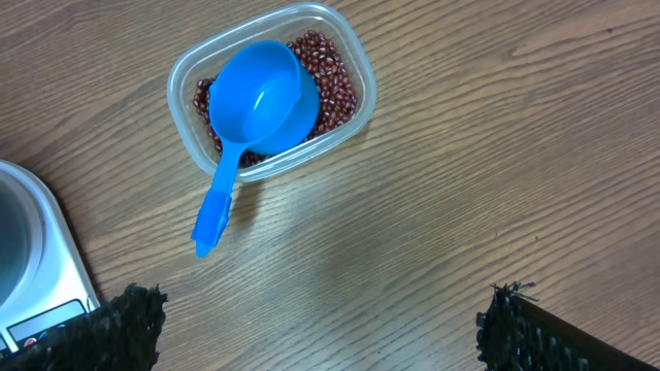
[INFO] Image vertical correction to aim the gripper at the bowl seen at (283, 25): up
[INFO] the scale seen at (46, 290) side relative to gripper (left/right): left
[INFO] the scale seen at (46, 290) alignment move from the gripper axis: left: 25.4cm, down: 14.0cm
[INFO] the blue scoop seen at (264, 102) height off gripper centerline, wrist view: up: 1.6cm
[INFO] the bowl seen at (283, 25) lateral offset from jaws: left: 3.8cm
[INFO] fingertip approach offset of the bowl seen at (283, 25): 23.2cm
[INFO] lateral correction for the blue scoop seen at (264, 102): left: 5.5cm
